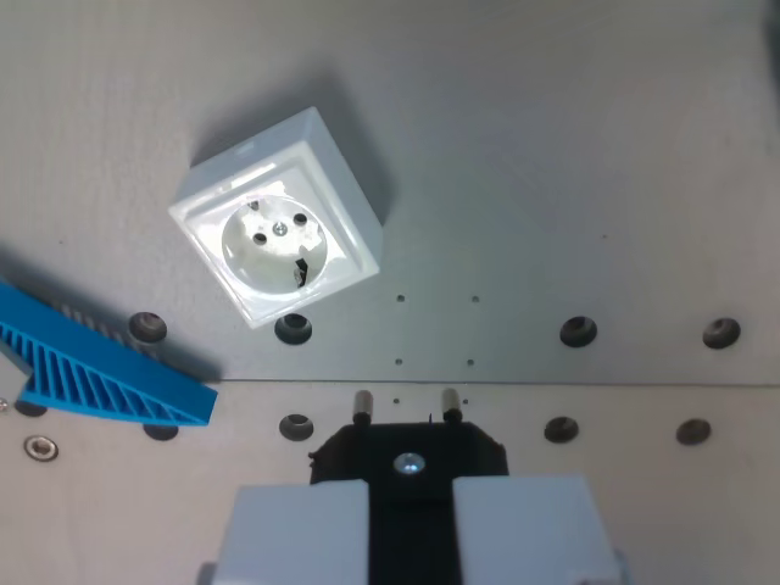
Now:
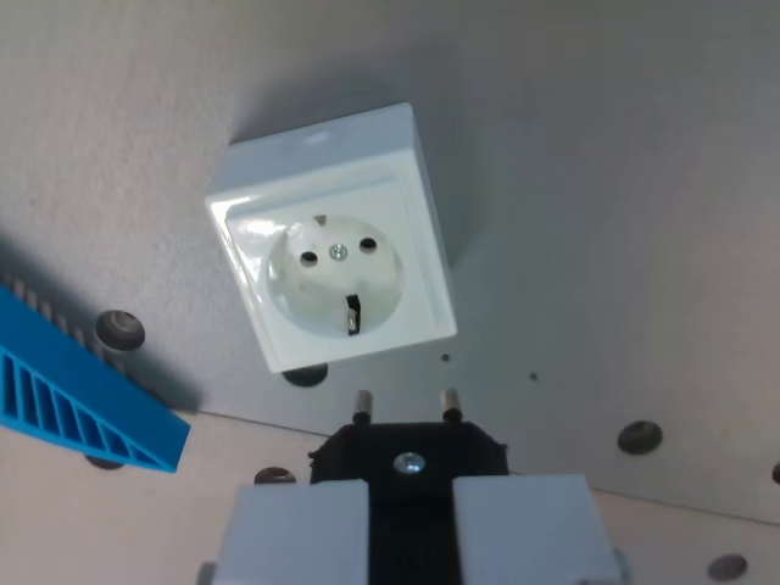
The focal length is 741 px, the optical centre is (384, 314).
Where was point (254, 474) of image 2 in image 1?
[278, 423]
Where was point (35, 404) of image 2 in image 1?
[93, 391]
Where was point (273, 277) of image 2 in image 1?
[232, 256]
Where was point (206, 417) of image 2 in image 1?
[228, 383]
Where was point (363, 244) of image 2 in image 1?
[296, 219]
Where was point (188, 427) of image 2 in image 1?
[216, 393]
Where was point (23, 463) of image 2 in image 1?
[101, 448]
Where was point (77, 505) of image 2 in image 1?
[149, 475]
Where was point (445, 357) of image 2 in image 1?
[400, 298]
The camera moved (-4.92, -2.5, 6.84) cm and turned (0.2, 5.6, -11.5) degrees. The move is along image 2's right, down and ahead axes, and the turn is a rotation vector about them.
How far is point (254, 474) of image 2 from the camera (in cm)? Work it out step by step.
Same point in image 1: (278, 423)
Lens distortion: small
With the camera's turn undone = (278, 423) rotated by (-0.2, -5.6, 11.5) degrees = (183, 397)
Disparity in y = 397 − 474 = -77 px
Pixels from centre = 397 − 314 = 83 px
Depth = (focal length × move down − pixels from centre × move ahead) ÷ disparity = (741 × (-2.5) − 83 × 6.84) ÷ (-77) = (-1852.5 − 567.72) ÷ (-77) = -2420.22 ÷ (-77) = 31.4 cm
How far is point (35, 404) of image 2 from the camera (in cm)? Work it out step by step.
Same point in image 1: (93, 391)
Lens distortion: small
With the camera's turn undone = (93, 391) rotated by (-0.2, -5.6, 11.5) degrees = (-4, 327)
Disparity in y = 327 − 404 = -77 px
Pixels from centre = 327 − 314 = 13 px
Depth = (focal length × move down − pixels from centre × move ahead) ÷ disparity = (741 × (-2.5) − 13 × 6.84) ÷ (-77) = (-1852.5 − 88.92) ÷ (-77) = -1941.42 ÷ (-77) = 25.2 cm
